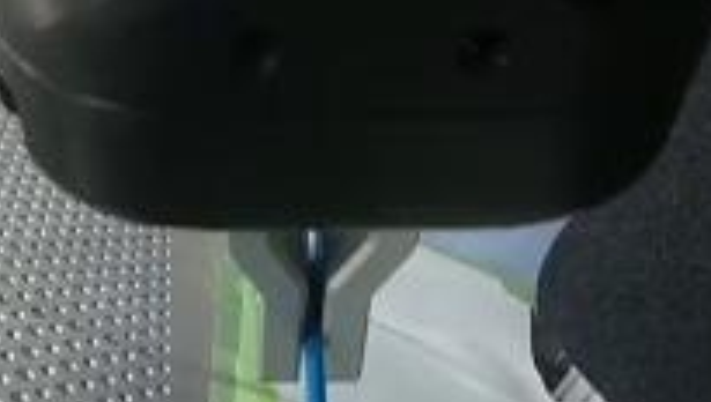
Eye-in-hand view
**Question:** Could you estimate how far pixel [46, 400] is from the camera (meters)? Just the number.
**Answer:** 0.460

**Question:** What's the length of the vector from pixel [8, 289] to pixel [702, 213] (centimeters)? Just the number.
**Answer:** 53.6

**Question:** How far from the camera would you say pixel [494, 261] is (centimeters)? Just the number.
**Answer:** 106.7

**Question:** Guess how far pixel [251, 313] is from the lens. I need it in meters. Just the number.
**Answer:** 0.648

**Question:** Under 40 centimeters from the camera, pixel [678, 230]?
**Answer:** no

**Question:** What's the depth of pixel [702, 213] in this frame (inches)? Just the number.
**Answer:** 32.9

